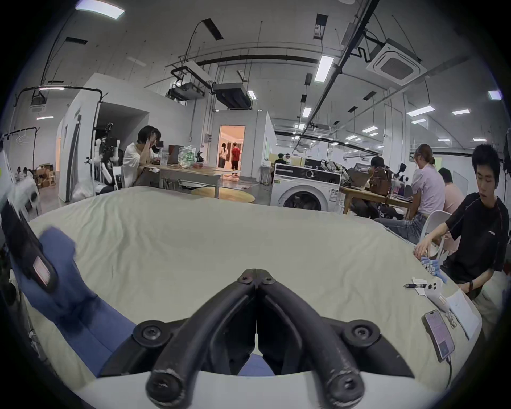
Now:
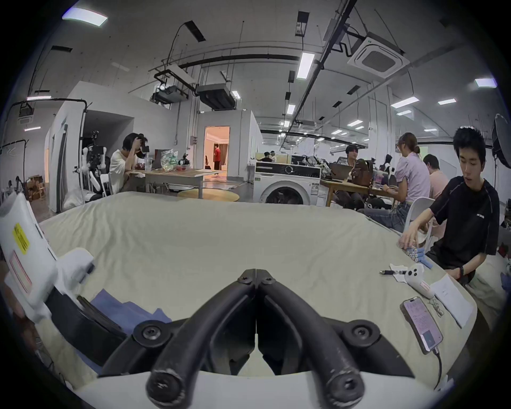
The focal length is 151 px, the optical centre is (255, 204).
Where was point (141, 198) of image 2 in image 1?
[156, 194]
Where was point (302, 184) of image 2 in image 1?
[321, 189]
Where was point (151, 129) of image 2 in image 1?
[165, 124]
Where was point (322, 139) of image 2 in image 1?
[336, 144]
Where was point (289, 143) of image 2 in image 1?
[303, 146]
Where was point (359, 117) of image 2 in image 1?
[374, 123]
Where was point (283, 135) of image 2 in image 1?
[297, 137]
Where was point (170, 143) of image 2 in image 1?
[184, 139]
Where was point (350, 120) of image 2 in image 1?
[365, 126]
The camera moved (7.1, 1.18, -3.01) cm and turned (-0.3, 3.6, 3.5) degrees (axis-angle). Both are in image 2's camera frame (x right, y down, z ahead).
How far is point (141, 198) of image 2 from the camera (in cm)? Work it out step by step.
Same point in image 1: (156, 194)
Lens distortion: too large to triangulate
Estimated depth ≈ 88.7 cm
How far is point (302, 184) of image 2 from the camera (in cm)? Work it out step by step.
Same point in image 1: (321, 189)
Lens distortion: small
Corrected for the turn = (321, 189) rotated by (0.3, -3.6, -3.5) degrees = (309, 185)
Disparity in x = 309 − 302 = 7 px, too small to triangulate
Estimated depth ≈ 127.2 cm
